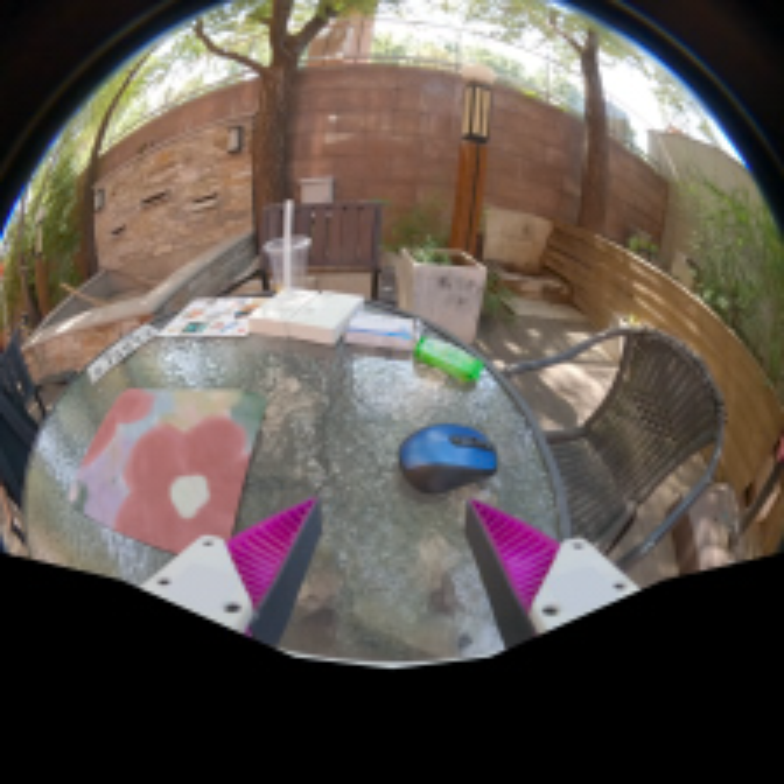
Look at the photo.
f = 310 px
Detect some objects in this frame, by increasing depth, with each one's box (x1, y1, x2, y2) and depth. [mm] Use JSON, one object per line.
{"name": "floral mouse pad", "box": [70, 388, 266, 553], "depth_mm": 235}
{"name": "blue computer mouse", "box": [399, 424, 497, 494], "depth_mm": 251}
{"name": "green plastic pack", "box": [413, 336, 483, 382], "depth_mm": 391}
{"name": "white book", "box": [343, 312, 416, 350], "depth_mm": 429}
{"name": "white book", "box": [248, 290, 318, 336], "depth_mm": 430}
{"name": "white book", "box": [287, 290, 364, 343], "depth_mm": 435}
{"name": "clear plastic cup", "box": [262, 234, 312, 290], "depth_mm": 479}
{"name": "white book", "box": [161, 298, 262, 340], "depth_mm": 488}
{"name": "brown wooden chair", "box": [262, 203, 382, 298], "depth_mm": 1054}
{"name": "stone planter", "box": [396, 248, 486, 343], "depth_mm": 1635}
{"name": "stone planter", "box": [483, 206, 553, 276], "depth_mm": 2904}

